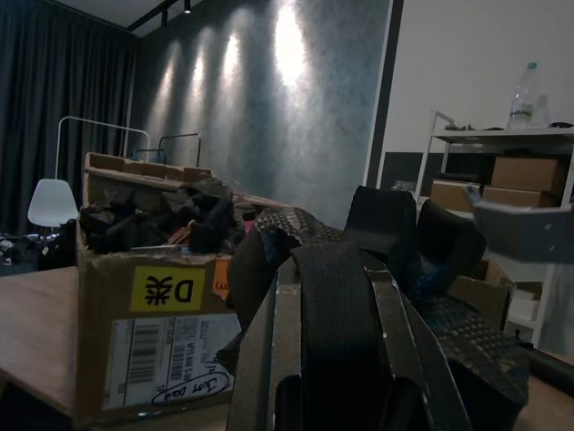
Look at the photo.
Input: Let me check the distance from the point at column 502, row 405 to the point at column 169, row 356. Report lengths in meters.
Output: 0.369m
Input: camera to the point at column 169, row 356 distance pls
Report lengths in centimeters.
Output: 39.5cm
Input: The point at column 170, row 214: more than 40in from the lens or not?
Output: no
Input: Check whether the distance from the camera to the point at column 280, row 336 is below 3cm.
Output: no
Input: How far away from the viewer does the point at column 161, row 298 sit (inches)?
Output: 15.3in
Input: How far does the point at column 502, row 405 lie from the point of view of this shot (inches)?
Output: 3.5in
